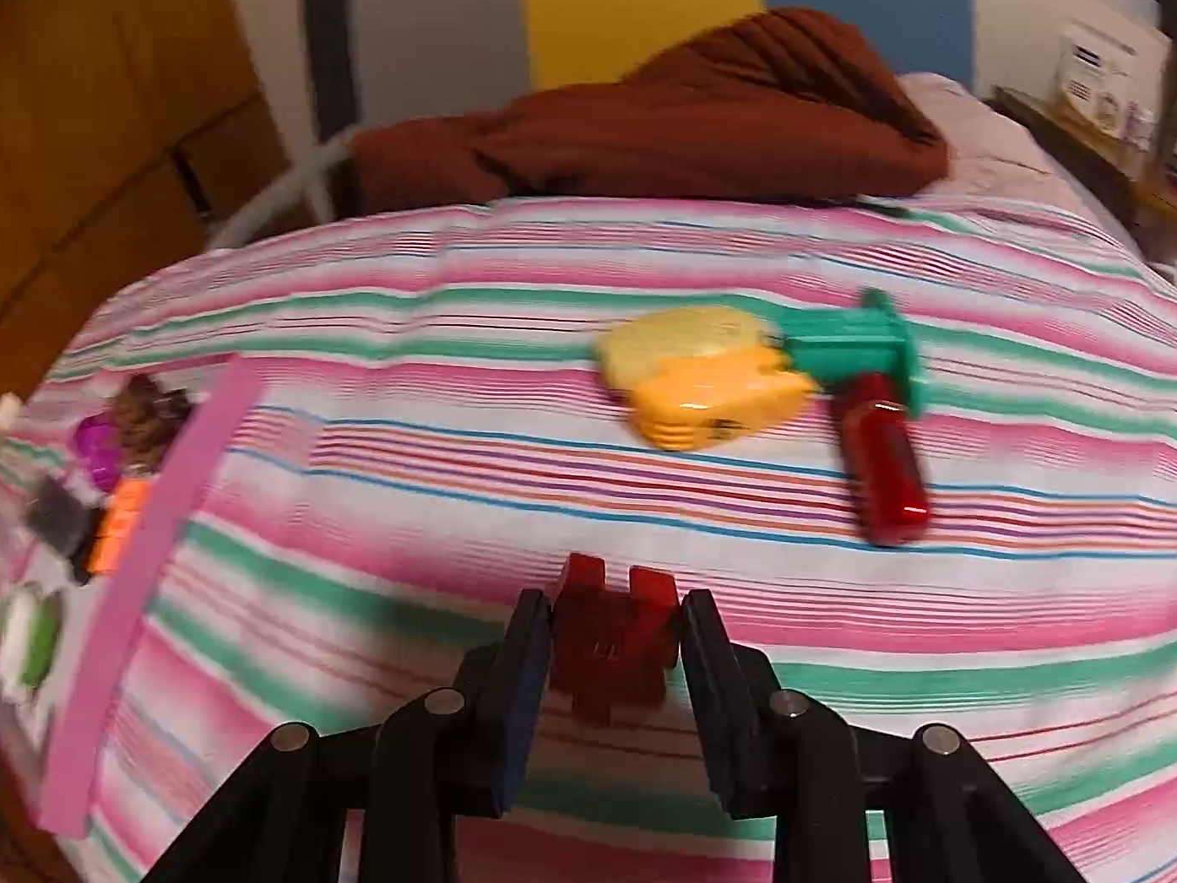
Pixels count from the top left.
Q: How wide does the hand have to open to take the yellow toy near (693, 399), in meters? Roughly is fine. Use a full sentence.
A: The physical width of the yellow toy near (693, 399) comes out to 0.03 meters.
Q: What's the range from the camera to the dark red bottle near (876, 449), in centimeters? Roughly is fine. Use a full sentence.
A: Seen from the camera, the dark red bottle near (876, 449) lies at a depth of 17 centimeters.
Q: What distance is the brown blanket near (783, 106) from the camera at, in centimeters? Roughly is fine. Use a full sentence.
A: In this image, the depth of the brown blanket near (783, 106) is roughly 29 centimeters.
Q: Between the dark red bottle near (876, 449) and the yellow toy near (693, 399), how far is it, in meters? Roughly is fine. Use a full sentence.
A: The Euclidean distance from the yellow toy near (693, 399) to the dark red bottle near (876, 449) measures 0.07 meters.
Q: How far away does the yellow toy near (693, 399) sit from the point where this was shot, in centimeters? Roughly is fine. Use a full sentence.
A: From where the picture was taken, the yellow toy near (693, 399) is about 19 centimeters away.
